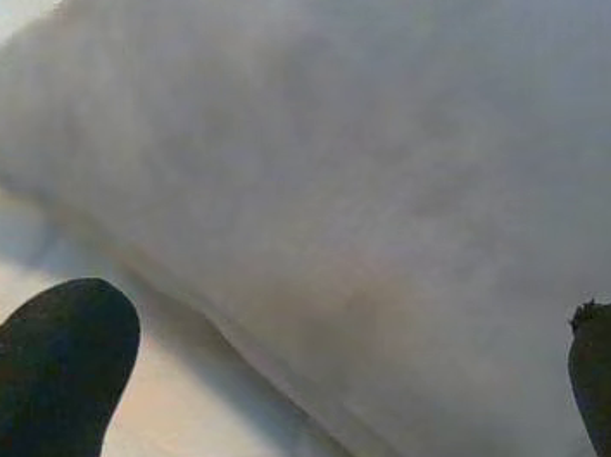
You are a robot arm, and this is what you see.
Question: The point at [87, 73] or the point at [332, 347]: which one is nearer the camera? Use a full sentence.
Answer: Comparing the point at [87, 73] with the point at [332, 347], the nearer to the camera is the point at [332, 347].

Question: I want to know how far the point at [332, 347] is from the point at [475, 88]. Use a full sentence.
Answer: The point at [332, 347] and the point at [475, 88] sit about 3.0 in from each other.

Question: From this vantage point, how far off is the point at [339, 230]? Use a full sentence.
Answer: The z-distance from the camera to the point at [339, 230] is 7.3 in.

Question: Can you tell how far the point at [606, 150] is from the camera? Use a full sentence.
Answer: The point at [606, 150] lies at roughly 7.0 in from the camera.

